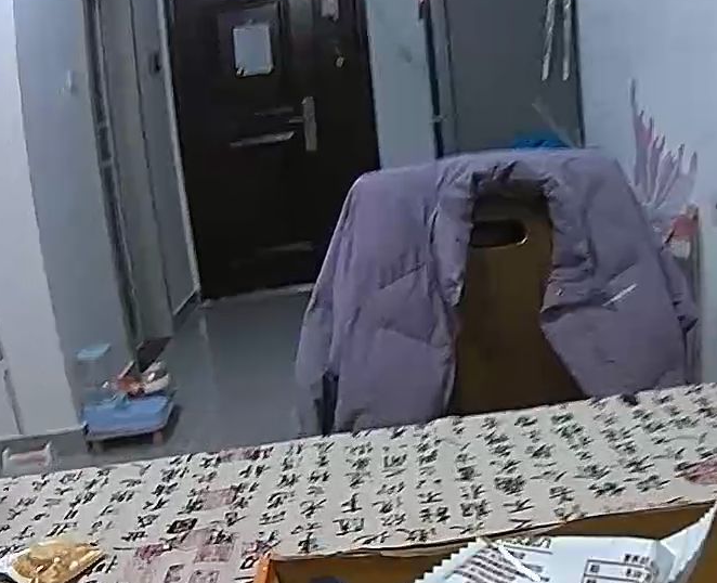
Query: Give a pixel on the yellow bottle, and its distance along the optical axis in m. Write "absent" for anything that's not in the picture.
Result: absent
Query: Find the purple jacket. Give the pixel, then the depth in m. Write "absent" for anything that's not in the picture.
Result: (399, 295), 1.20 m
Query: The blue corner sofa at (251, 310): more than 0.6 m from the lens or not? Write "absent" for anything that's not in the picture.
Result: absent
